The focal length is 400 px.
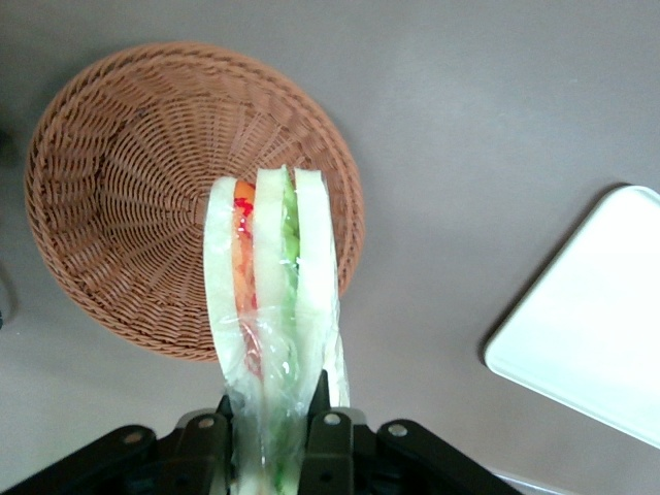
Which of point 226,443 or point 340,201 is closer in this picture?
point 226,443

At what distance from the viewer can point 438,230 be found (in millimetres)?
432

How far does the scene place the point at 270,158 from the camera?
1.232 ft

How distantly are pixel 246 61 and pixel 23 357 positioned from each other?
42.5cm

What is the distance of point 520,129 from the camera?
1.299 feet

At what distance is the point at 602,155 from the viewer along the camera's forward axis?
0.411 meters

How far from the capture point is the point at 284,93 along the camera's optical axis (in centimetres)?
31.9

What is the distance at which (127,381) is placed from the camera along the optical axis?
482mm

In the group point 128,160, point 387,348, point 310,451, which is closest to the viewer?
point 310,451

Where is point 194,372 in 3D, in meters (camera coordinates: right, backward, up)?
(-0.167, -0.483, -0.145)

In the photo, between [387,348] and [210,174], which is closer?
[210,174]

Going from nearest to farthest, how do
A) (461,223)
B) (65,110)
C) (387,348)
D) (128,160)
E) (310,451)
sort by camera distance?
(310,451) < (65,110) < (128,160) < (461,223) < (387,348)

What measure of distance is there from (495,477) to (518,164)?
0.381 meters

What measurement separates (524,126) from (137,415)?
1.830 ft

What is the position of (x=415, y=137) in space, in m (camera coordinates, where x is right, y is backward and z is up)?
(0.081, -0.392, 0.113)

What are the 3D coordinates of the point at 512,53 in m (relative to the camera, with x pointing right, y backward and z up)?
(0.166, -0.369, 0.185)

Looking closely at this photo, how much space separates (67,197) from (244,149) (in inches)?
6.52

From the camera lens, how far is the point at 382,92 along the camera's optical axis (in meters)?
0.375

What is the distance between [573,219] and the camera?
0.436 m

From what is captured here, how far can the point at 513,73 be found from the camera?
1.233 ft

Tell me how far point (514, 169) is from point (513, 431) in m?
0.368

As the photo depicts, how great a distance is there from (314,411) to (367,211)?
1.013 ft
